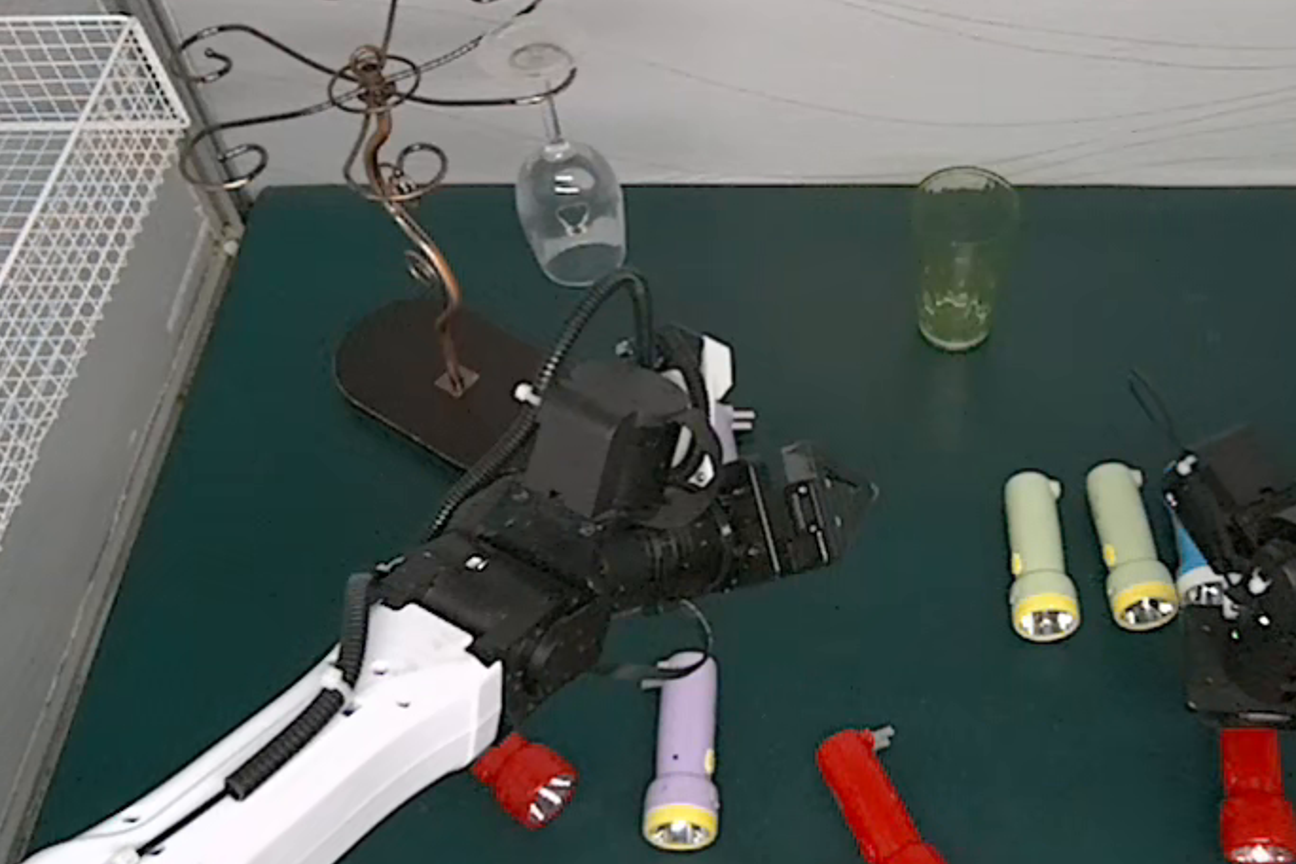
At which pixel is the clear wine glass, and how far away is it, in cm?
(575, 196), 91.5 cm
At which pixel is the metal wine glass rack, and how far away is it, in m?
(372, 86), 0.859 m
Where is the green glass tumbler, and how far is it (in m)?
(965, 218), 1.070 m
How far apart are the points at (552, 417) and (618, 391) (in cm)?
3.6
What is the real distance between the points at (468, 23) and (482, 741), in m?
0.508
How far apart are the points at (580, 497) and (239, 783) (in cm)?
19.3
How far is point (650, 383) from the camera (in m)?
0.665
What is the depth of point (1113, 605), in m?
0.957
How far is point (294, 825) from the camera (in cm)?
48.2
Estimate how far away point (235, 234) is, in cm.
123.7
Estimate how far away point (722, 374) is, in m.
0.775
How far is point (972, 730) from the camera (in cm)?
91.1
